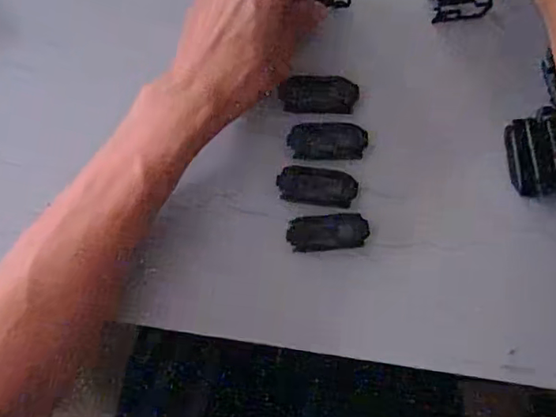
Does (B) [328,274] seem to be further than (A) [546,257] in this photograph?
Yes

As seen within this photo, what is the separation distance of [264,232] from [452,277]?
0.131 metres

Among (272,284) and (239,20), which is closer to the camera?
(239,20)

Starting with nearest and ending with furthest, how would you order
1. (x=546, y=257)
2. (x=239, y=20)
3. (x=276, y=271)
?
(x=239, y=20) < (x=546, y=257) < (x=276, y=271)

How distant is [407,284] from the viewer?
1.248ft

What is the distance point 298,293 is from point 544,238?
0.163m

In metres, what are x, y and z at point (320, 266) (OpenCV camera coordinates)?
(0.030, 0.041, 0.385)

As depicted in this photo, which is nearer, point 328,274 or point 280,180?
point 280,180

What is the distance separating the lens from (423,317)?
0.376m

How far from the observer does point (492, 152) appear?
370 millimetres

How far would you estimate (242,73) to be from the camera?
0.970ft

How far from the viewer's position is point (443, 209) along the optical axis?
37.8 centimetres

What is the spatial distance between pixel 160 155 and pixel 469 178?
21.1 centimetres

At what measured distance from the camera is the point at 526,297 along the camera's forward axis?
1.138 ft

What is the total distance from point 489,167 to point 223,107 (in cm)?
18.8

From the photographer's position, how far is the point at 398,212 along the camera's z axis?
0.387 meters

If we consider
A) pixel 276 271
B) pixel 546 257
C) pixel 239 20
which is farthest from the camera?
pixel 276 271

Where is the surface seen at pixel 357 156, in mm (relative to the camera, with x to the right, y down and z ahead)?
(52, -34, 356)

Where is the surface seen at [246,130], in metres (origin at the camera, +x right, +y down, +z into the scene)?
(-0.020, -0.050, 0.350)

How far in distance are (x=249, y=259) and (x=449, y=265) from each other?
0.136 metres

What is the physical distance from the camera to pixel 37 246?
276 millimetres

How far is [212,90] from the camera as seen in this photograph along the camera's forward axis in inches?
11.59

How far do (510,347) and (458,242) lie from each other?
74 mm
